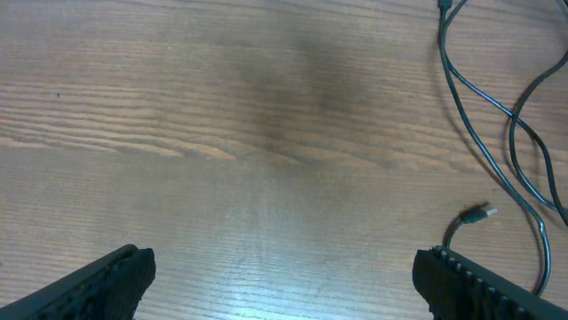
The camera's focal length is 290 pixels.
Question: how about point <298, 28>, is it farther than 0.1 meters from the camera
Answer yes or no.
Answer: Yes.

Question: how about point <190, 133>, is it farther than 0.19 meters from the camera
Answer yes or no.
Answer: Yes.

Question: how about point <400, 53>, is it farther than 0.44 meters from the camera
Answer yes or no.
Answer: No.

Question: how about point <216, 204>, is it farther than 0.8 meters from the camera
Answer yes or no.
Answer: No.

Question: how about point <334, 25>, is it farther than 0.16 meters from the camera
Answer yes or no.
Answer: Yes.

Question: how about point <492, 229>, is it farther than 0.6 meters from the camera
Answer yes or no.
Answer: No.

